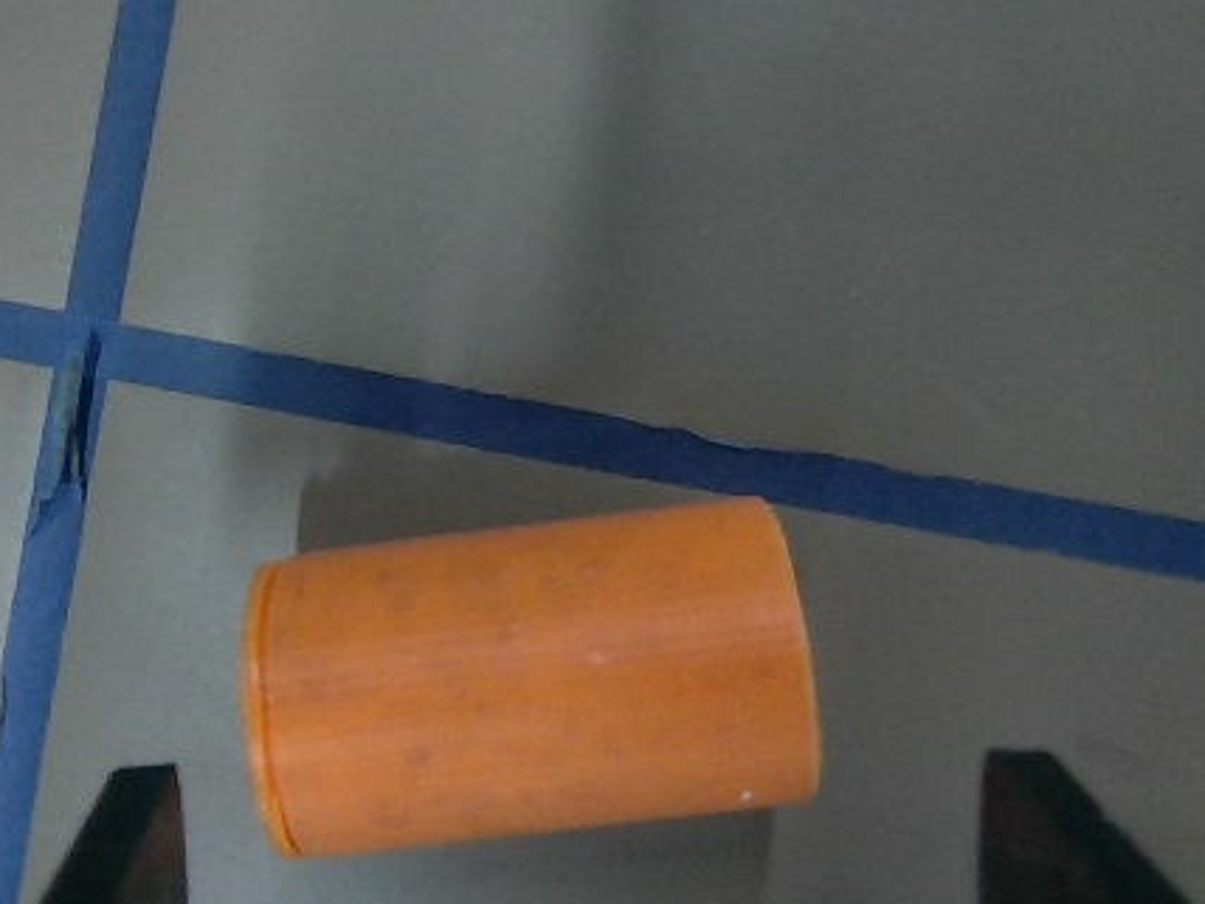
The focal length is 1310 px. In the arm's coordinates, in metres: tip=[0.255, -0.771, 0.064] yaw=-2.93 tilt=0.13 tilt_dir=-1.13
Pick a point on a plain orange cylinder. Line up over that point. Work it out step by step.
Plain orange cylinder: at (525, 680)
Spot straight below the gripper: (565, 738)
Error right in the picture ~ -0.005 m
Error up in the picture ~ 0.008 m
Picture right, in the arm's axes = (cos(yaw), sin(yaw)) = (cos(-2.93), sin(-2.93)) = (-0.978, -0.210)
Picture up, in the arm's axes = (-sin(yaw), cos(yaw)) = (0.210, -0.978)
Move = error right * picture right + error up * picture up = -0.005 * (-0.978, -0.210) + 0.008 * (0.210, -0.978) = (0.007, -0.007) m
Goal = tip + move = (0.255, -0.771) + (0.007, -0.007) = (0.262, -0.778) m
Distance to move = sqrt(0.007**2 + (-0.007)**2) = 0.010 m
Lined up already (within 0.02 m)? 0.010 < 0.02, so yes
